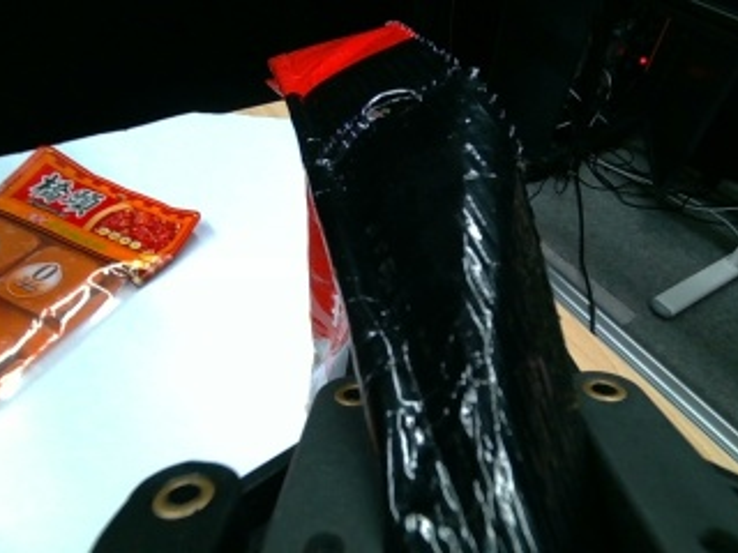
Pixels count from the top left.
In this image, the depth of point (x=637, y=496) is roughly 54 millimetres.
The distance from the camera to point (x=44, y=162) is 500 millimetres.
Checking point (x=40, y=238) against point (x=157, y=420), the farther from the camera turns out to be point (x=40, y=238).
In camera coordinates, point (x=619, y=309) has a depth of 1331 millimetres.
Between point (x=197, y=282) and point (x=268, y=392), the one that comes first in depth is point (x=268, y=392).
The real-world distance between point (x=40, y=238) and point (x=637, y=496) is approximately 493 millimetres.
